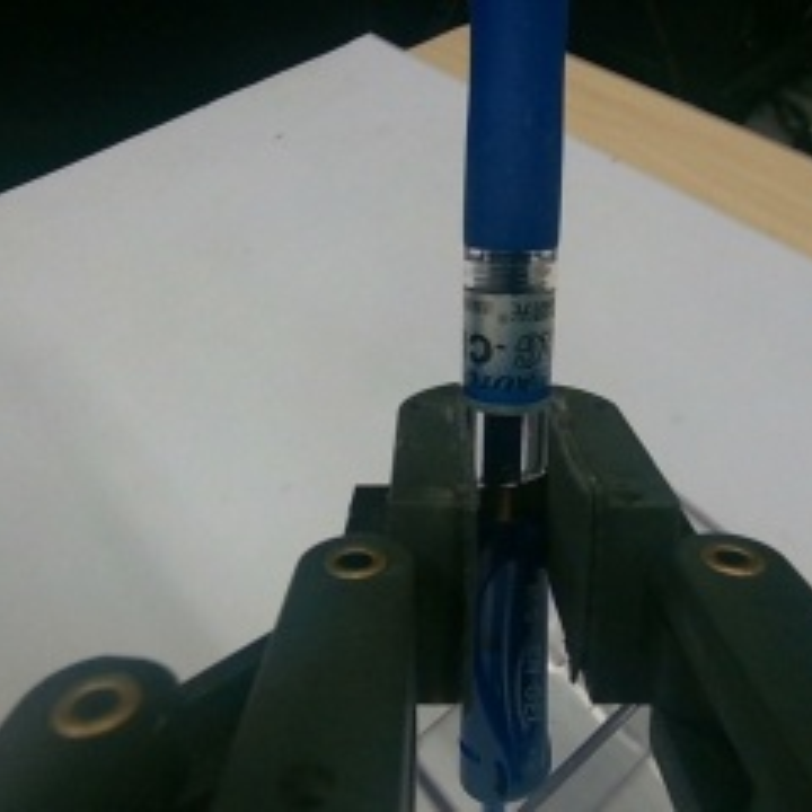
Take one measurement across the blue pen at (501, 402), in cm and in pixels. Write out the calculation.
Physical size ≈ 1.0 cm
Edge pixels: (466, 402), (544, 404)
Size in the image = √((544 - 466)² + (404 - 402)²) = 78 px
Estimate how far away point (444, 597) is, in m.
0.078
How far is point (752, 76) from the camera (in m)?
1.513
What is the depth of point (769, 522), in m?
0.230
